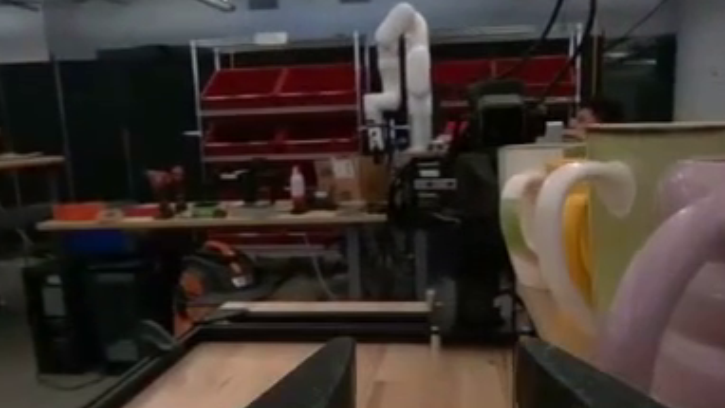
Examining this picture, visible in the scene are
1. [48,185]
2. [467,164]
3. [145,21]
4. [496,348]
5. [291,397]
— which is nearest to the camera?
[291,397]

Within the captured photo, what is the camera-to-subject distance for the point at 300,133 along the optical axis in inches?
163.18

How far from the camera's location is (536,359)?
0.094 meters

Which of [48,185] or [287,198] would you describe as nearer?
[287,198]

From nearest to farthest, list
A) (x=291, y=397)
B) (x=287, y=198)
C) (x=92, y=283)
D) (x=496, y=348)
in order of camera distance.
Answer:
(x=291, y=397), (x=496, y=348), (x=92, y=283), (x=287, y=198)

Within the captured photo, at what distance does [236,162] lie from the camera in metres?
4.092

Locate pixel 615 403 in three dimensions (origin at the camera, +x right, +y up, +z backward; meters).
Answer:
(0.033, -0.026, -0.076)

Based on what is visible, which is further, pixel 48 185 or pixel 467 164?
pixel 48 185

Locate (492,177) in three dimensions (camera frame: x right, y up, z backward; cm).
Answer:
(12.0, 2.4, -56.8)

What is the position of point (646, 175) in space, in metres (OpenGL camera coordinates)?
(0.110, 0.011, -0.234)

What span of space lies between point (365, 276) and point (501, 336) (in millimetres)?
2581

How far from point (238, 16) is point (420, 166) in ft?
16.968

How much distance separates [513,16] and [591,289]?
5377 mm

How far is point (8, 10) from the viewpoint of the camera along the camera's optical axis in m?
5.537

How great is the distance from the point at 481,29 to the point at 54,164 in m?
3.419

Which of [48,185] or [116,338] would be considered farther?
[48,185]

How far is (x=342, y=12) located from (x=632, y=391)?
218.27 inches

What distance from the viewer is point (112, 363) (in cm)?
316.4

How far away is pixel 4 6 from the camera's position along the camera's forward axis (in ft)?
18.164

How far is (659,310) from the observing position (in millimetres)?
142

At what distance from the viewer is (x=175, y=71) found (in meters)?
4.502

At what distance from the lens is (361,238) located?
3325 millimetres

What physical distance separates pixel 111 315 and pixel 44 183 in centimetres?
164.0
